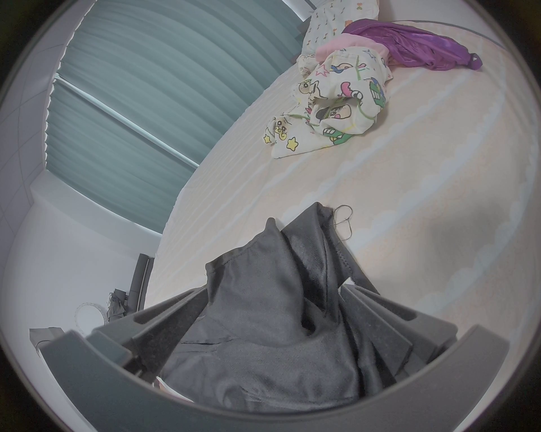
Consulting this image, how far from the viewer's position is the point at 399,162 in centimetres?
11.2

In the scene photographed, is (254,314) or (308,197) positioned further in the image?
(308,197)

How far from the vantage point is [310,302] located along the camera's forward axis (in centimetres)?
10.6

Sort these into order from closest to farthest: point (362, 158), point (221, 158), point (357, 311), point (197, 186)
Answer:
1. point (357, 311)
2. point (362, 158)
3. point (221, 158)
4. point (197, 186)

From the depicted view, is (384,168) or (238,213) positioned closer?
(384,168)

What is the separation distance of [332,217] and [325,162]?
8.5cm

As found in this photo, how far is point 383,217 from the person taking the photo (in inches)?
4.26

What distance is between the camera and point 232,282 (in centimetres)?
18.7

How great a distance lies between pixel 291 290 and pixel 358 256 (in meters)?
0.066

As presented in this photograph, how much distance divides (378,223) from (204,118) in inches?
62.69

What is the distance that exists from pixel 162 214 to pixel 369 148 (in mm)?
2460

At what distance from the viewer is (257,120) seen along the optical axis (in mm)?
525

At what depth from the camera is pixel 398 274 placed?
0.083 m

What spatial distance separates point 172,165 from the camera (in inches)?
55.93

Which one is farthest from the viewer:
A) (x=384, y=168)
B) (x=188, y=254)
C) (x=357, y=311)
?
(x=188, y=254)

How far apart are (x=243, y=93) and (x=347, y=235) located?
151.5 centimetres

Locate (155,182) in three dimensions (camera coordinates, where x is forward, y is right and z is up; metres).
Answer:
(1.511, -1.419, 0.417)

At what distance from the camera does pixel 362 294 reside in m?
0.068

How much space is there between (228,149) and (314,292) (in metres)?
0.683

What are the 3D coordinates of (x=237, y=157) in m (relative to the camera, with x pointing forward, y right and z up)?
(0.457, -0.106, 0.195)

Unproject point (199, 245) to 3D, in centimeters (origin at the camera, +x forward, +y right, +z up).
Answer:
(35.9, -18.5, -7.9)

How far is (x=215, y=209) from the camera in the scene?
1.240 feet

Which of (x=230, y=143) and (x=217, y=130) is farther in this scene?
(x=217, y=130)
